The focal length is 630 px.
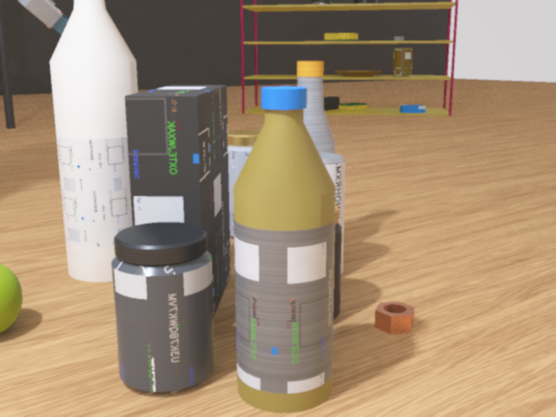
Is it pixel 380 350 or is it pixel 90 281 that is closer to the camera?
pixel 380 350

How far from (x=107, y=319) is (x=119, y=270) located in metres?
0.168

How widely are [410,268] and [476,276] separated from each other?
0.072 metres

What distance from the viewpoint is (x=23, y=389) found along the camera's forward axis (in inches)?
18.38

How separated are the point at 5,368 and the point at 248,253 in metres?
0.232

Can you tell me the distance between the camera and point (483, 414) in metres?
0.432

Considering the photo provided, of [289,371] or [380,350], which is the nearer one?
[289,371]

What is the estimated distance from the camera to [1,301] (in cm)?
53.1

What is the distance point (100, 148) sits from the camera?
0.652 metres

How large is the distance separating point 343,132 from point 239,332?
1561 millimetres

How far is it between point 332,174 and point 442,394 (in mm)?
266

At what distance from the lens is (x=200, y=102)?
0.511 m

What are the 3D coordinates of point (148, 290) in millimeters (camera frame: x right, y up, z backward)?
(-89, -56, -433)

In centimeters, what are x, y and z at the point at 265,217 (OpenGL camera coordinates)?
(-0.8, -0.6, -40.4)

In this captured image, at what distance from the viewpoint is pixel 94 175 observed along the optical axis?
0.658 metres

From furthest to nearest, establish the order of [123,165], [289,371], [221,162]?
[123,165]
[221,162]
[289,371]

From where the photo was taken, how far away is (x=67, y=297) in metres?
0.642

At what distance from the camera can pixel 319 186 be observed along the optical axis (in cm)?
40.8

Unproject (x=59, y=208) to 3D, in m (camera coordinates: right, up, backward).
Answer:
(-0.348, -0.001, -1.008)

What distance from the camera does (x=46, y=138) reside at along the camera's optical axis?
6.036ft

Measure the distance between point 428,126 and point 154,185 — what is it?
1.717 m

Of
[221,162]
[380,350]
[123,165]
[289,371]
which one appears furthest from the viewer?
[123,165]
